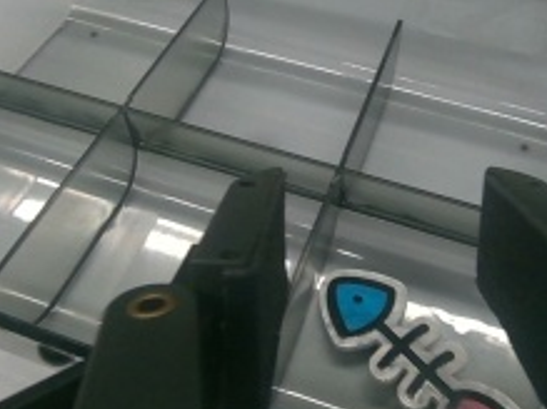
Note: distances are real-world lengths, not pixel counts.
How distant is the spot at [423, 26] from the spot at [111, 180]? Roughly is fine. ~0.10 meters
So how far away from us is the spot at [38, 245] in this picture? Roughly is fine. ~0.13 meters
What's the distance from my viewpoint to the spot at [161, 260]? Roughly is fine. ~0.15 meters
